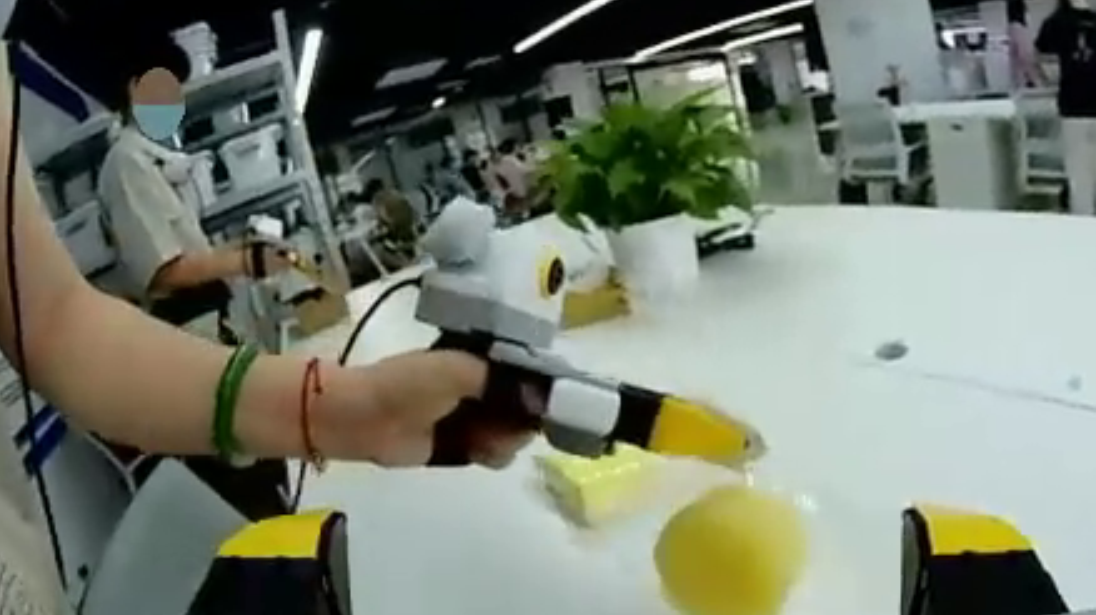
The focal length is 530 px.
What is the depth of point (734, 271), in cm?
90.3
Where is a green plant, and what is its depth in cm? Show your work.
Location: (646, 163)
Endpoints: (541, 176), (749, 148)
Span in the image = √((749 - 541)² + (176 - 148)²) = 210 px
True span ≈ 34.5 cm
Distance from the camera = focal length · true span / span in the image = 530 · 34.5 / 210 = 87.1 cm
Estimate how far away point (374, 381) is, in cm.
25.0
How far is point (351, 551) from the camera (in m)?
0.41
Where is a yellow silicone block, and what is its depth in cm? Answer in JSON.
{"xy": [596, 488], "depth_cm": 39.2}
